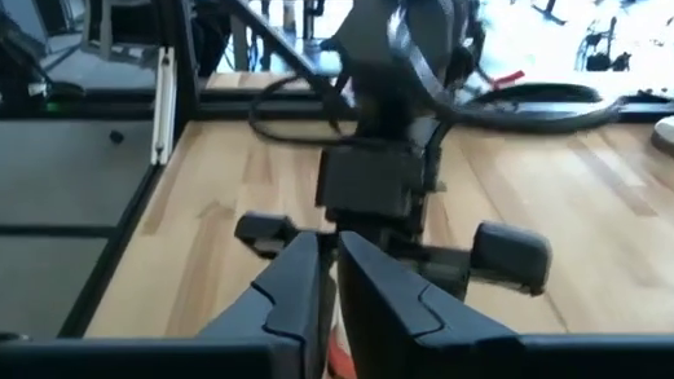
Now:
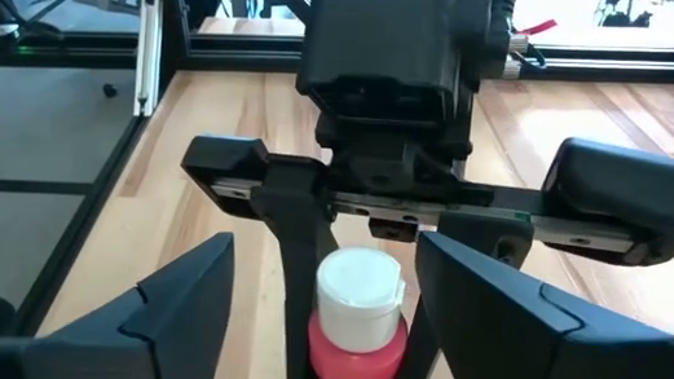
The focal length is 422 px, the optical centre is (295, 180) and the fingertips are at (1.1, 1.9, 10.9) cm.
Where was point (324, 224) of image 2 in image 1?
[327, 270]
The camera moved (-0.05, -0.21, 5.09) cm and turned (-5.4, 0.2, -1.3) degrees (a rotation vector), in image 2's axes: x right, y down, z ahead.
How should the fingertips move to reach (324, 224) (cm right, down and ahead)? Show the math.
Match in image 1: (327, 270)
Lens distortion: small
Corrected for the turn = (327, 270) rotated by (5.4, -0.2, 1.3) degrees = (323, 230)
Shift in y = 230 - 224 = 6 px, too small to triangulate
Estimated depth ~ 17.1 cm
Right of the camera = (x - centre x) * depth / focal length = (324 - 295) * 17.1 / 422 = 1.2 cm
Down from the camera = (y - centre y) * depth / focal length = (224 - 180) * 17.1 / 422 = 1.8 cm
Offset = (right, down, depth) - fingertips = (1.2, 1.8, 17.1) - (1.1, 1.9, 10.9) = (0.1, -0.1, 6.2) cm
Between the fingers? no
